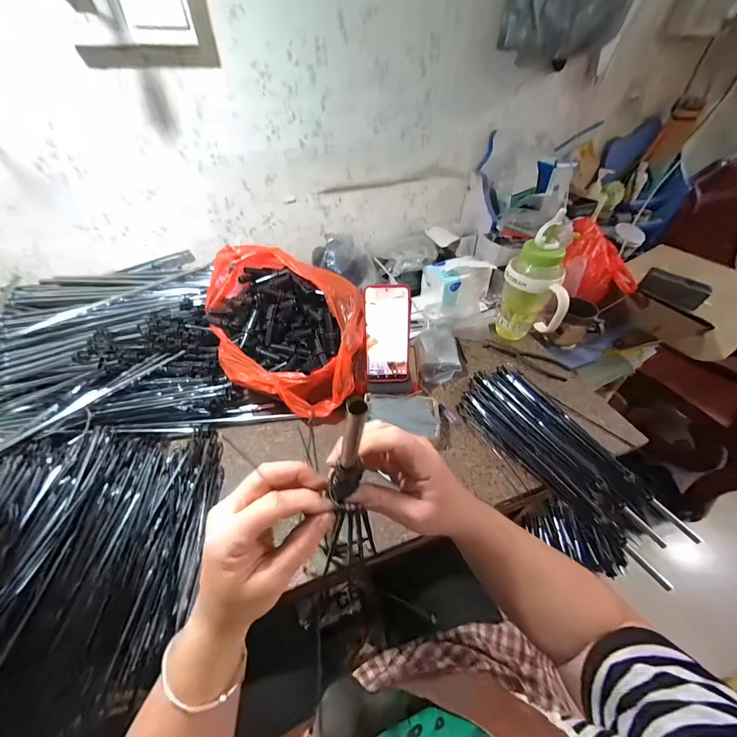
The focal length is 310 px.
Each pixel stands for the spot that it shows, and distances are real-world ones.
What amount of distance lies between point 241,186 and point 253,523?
0.684m

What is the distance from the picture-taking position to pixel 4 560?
14.14 inches

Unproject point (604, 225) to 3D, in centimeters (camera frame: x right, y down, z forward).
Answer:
(77.5, -46.7, 101.8)

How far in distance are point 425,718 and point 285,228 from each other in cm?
80.5

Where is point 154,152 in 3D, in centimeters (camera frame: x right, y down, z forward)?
(-39.0, -39.4, 56.7)

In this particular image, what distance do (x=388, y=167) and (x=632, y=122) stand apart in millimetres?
701

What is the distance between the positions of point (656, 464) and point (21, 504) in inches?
68.45

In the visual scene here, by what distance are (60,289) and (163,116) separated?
39.8cm

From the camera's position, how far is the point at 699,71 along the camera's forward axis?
83.6 centimetres

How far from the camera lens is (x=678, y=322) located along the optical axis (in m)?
0.743

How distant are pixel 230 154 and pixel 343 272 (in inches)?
12.04

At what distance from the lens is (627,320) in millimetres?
877

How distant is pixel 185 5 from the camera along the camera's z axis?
0.433m

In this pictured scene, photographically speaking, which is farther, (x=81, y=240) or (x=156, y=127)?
(x=81, y=240)

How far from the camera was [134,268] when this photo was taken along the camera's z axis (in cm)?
66.2

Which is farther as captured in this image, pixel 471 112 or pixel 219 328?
pixel 471 112

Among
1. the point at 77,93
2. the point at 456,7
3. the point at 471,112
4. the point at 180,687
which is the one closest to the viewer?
the point at 180,687

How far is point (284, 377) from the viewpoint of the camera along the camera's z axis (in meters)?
0.506

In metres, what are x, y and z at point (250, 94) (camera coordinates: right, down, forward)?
(-0.209, -0.486, 0.550)

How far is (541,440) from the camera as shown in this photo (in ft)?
1.701

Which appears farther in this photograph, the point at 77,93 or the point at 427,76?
the point at 427,76

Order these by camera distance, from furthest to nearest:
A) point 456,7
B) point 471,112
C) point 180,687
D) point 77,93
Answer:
point 471,112 > point 456,7 > point 77,93 > point 180,687

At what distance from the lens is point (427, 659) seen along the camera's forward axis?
402 millimetres
